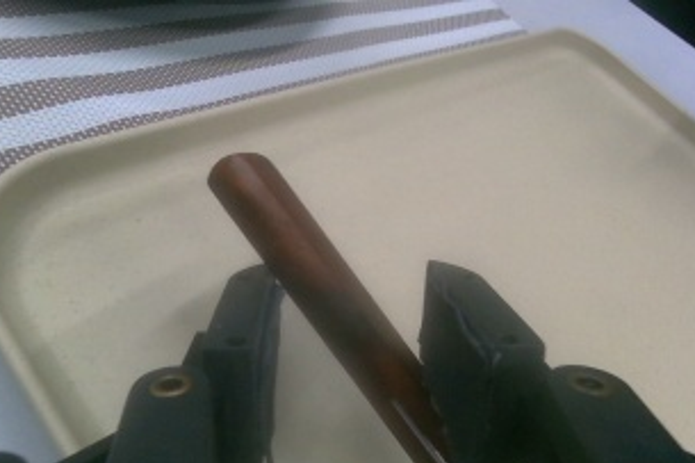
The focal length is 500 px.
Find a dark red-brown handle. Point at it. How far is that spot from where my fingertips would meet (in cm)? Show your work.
Where the fingertips would meet: at (345, 306), depth ≈ 11.4 cm
Dark red-brown handle: at (276, 224), depth ≈ 8.6 cm
Forward = object depth - fingertip depth = 8.6 - 11.4 = -2.8 cm
Right of the fingertips ≈ -1.4 cm
Down from the fingertips ≈ -1.6 cm
Distance = √(forward² + right² + down²) = √((-2.8)² + (-1.4)² + (-1.6)²) = 3.5 cm
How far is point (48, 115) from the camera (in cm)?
14.7
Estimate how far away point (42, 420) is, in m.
0.093
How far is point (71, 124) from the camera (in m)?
0.148
